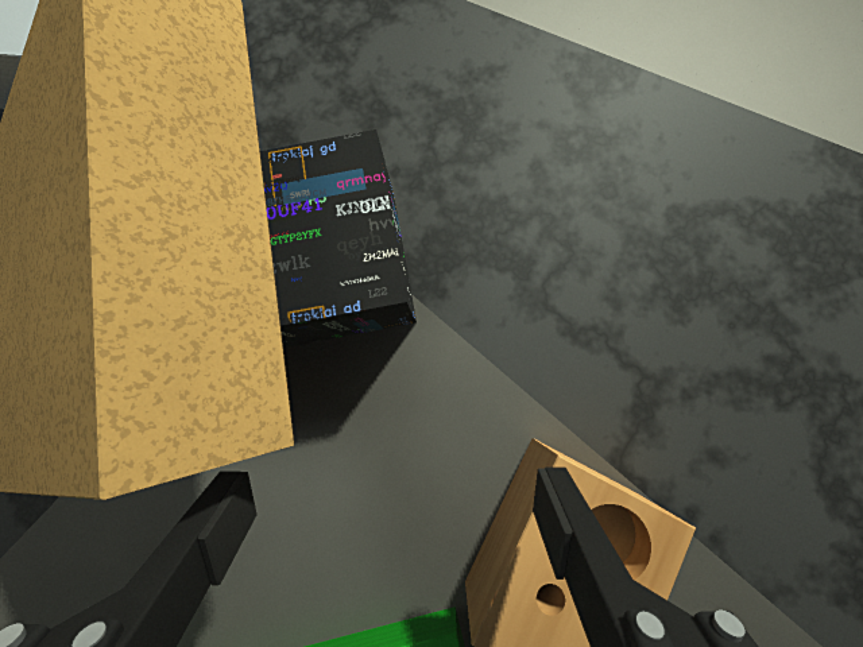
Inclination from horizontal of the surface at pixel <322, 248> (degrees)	0 deg
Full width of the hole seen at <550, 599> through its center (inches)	0.4 inches
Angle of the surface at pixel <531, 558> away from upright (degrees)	90 deg
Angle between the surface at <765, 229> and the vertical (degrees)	90 deg
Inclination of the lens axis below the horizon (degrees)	81 deg
